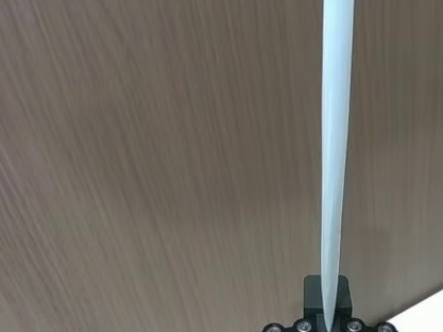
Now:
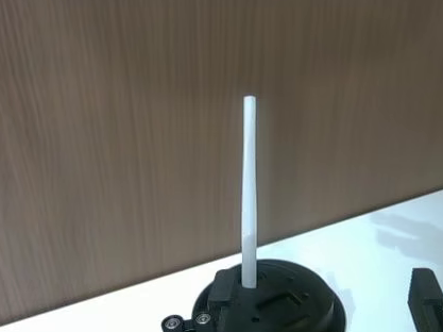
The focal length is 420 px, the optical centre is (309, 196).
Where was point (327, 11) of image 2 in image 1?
[380, 78]
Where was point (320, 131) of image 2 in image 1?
[390, 211]
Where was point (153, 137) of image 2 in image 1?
[196, 273]
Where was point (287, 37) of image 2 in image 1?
hidden
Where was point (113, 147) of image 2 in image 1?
[153, 296]
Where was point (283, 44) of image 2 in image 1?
hidden
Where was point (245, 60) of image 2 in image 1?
[289, 162]
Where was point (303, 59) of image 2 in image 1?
[358, 140]
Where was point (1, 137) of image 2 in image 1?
[29, 321]
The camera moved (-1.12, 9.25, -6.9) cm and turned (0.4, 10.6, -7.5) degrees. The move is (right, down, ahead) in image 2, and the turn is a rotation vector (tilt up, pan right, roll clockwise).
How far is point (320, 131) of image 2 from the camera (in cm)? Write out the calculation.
Same point in image 1: (390, 211)
Lens distortion: small
With the camera's turn undone = (390, 211) rotated by (-0.4, -10.6, 7.5) degrees = (309, 219)
Disparity in y = 219 - 131 = 88 px
Pixels from centre = 219 - 196 = 23 px
Depth = (focal length * move down - pixels from centre * move ahead) / disparity = (420 * 9.25 - 23 * (-6.9)) / 88 = (3885 - (-158.7)) / 88 = 4043.7 / 88 = 46.0 cm
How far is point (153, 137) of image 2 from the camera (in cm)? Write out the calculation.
Same point in image 1: (196, 273)
Lens distortion: small
With the camera's turn undone = (196, 273) rotated by (-0.4, -10.6, 7.5) degrees = (97, 260)
Disparity in y = 260 - 137 = 123 px
Pixels from centre = 260 - 196 = 64 px
Depth = (focal length * move down - pixels from centre * move ahead) / disparity = (420 * 9.25 - 64 * (-6.9)) / 123 = (3885 - (-441.6)) / 123 = 4326.6 / 123 = 35.2 cm
